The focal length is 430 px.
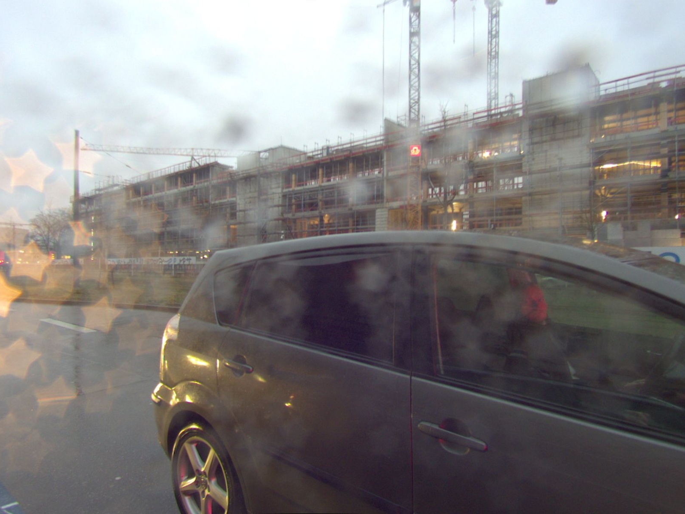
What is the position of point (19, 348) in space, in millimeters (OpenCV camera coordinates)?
(-5615, 1532, 7050)

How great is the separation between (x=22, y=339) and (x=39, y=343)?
2.09 ft

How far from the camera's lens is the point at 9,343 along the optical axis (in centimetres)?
739

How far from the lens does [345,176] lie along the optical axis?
2504 inches

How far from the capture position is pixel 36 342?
24.4 feet

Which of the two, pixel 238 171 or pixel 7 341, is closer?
pixel 7 341

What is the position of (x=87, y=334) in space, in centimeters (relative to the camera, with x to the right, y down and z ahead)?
(-527, 155, 850)

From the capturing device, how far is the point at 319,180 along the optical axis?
60.4m

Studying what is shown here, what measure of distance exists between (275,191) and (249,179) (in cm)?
542

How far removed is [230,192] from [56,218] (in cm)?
4565

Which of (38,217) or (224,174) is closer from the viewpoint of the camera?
(38,217)

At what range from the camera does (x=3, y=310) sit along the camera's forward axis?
12.7 meters

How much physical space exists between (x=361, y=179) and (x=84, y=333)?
49.4 meters

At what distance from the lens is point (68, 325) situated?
9519 millimetres

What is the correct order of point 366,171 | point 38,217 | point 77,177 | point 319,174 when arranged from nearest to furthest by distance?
point 77,177 < point 38,217 < point 319,174 < point 366,171

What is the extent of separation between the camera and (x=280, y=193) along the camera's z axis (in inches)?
2574

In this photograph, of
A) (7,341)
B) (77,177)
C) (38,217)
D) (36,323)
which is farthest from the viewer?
(38,217)

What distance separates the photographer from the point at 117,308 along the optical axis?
1273 cm

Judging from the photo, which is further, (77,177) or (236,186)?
(236,186)

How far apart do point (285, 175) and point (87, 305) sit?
54.5m

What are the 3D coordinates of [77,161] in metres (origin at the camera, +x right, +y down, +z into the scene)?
(-16.94, -5.95, 26.18)

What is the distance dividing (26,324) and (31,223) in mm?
23253

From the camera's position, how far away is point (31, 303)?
14541 mm
